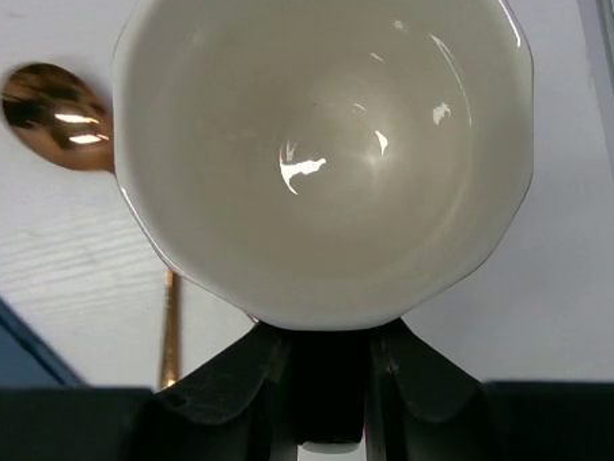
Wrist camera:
### Now find how far the white cup at (322, 105) is from the spoon bowl at (52, 118).
15.9 centimeters.

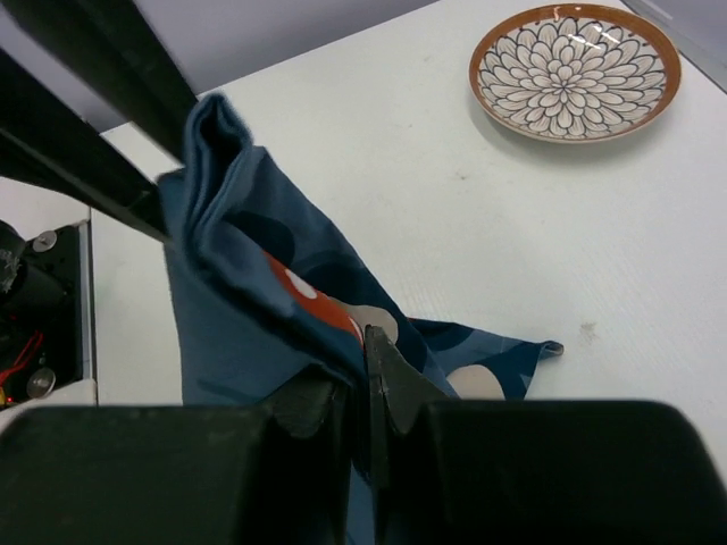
### Now find how far the patterned plate at (574, 70) is from pixel (460, 178).
18.9 centimeters.

